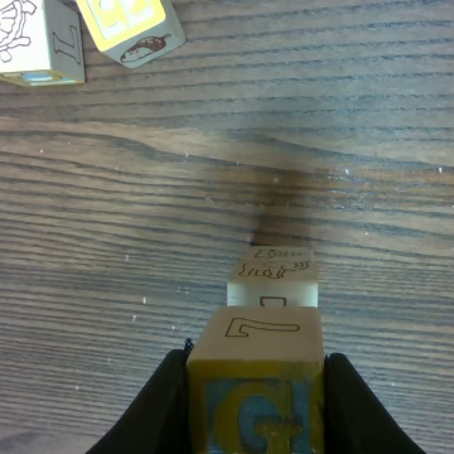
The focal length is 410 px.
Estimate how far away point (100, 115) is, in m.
0.191
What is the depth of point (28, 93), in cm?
19.2
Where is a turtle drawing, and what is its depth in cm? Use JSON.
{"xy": [6, 38], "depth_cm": 16.0}
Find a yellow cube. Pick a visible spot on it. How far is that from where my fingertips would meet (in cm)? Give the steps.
Where the fingertips would meet: pixel (270, 375), depth ≈ 9.5 cm
Yellow cube: pixel (256, 360), depth ≈ 8.0 cm
Ahead = object depth - fingertip depth = 8.0 - 9.5 = -1.5 cm
Right of the fingertips ≈ -0.3 cm
Down from the fingertips ≈ -0.9 cm
Total distance = sqrt(ahead^2 + right^2 + down^2) = sqrt((-1.5)^2 + (-0.3)^2 + (-0.9)^2) = 1.8 cm
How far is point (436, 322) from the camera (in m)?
0.195
